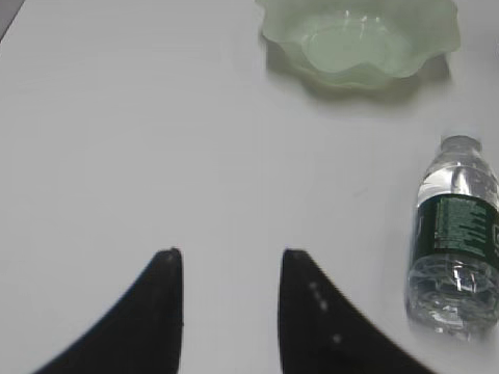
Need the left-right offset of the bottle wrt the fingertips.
right: 6.3 inches
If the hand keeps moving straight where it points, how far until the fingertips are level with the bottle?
8.1 inches
